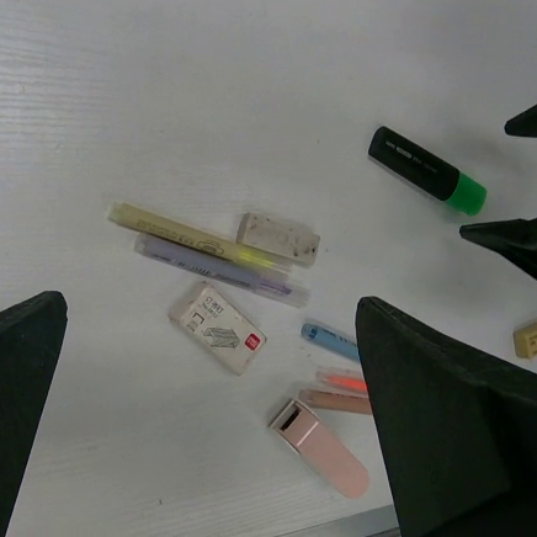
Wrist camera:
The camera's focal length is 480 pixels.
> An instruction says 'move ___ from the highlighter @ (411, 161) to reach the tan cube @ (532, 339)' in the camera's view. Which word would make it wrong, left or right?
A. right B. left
B.
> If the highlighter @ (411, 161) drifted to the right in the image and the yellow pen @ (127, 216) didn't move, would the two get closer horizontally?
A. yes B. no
B.
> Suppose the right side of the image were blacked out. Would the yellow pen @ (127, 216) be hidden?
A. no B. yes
A.
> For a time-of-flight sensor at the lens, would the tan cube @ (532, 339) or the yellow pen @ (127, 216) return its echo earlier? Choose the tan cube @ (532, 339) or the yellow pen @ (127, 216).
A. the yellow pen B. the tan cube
A.
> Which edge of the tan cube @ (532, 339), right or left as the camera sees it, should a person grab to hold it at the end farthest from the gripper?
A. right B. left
A.
